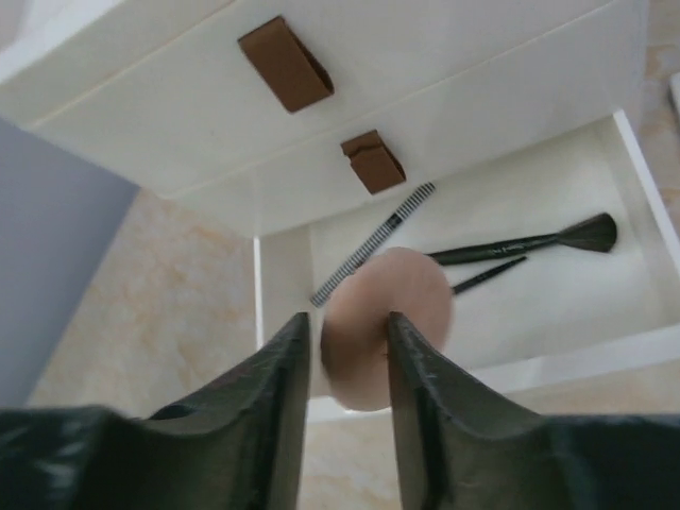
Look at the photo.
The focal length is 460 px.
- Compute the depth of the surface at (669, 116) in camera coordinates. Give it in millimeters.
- Close to 283 mm.
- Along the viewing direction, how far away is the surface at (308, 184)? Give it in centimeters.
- Looks like 26.3 cm.
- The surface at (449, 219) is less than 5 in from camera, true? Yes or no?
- no
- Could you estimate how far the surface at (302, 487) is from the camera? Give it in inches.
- Maybe 13.3 in.
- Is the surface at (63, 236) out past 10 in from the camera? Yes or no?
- yes
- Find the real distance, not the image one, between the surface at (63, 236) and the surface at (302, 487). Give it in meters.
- About 0.437 m.
